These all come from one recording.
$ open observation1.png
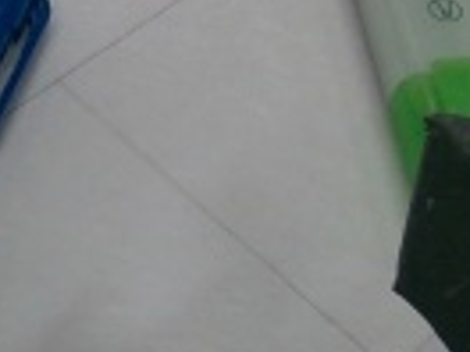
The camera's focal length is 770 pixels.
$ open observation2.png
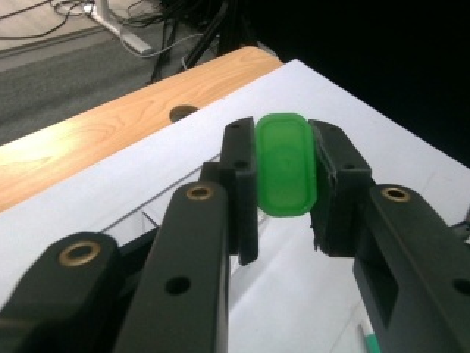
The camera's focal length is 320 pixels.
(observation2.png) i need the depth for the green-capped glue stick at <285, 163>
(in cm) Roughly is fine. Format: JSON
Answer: {"result_cm": 9}
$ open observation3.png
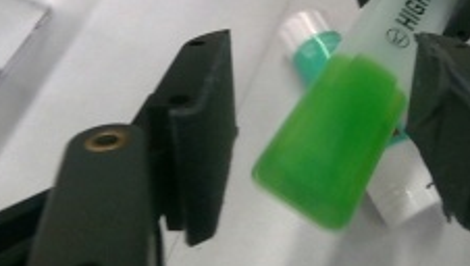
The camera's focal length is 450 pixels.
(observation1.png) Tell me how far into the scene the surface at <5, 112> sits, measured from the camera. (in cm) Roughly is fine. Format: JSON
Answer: {"result_cm": 16}
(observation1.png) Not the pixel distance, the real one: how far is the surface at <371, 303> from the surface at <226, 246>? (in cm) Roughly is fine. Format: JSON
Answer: {"result_cm": 3}
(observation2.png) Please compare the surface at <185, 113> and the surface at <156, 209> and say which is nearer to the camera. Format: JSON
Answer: {"result": "surface at <156, 209>"}
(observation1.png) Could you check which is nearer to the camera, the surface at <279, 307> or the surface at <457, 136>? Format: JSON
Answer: {"result": "surface at <457, 136>"}
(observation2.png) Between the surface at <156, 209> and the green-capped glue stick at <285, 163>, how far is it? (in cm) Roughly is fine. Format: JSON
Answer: {"result_cm": 15}
